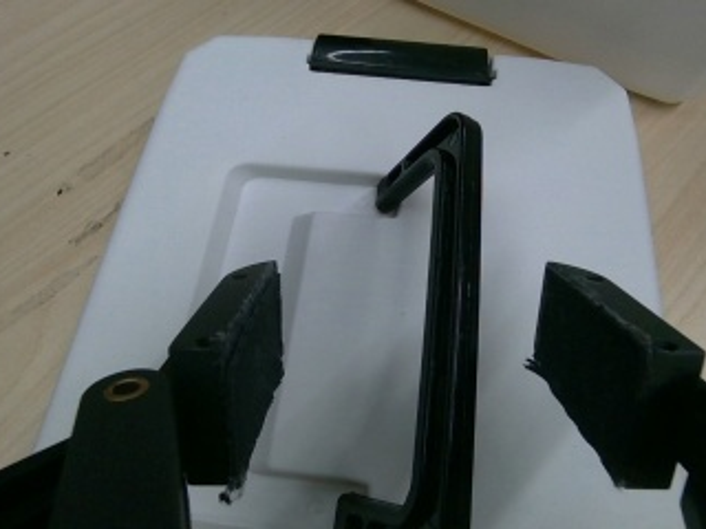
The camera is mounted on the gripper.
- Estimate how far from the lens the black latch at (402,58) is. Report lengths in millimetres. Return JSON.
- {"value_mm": 181}
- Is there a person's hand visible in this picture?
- No, there isn't
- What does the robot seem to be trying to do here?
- Grasp the black handle
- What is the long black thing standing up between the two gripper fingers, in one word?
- Handle
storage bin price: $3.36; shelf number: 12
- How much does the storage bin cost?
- $3.36
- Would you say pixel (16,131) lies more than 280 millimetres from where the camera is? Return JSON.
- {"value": false}
